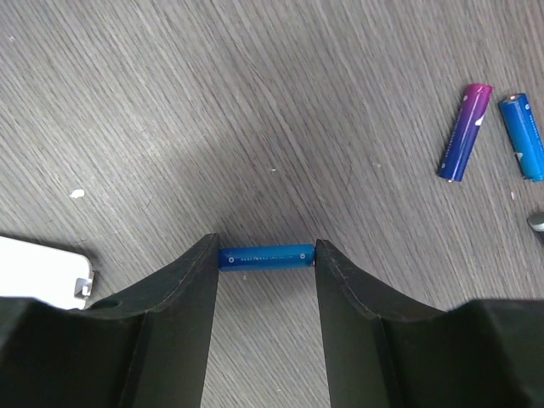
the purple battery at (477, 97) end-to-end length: 43 millimeters.
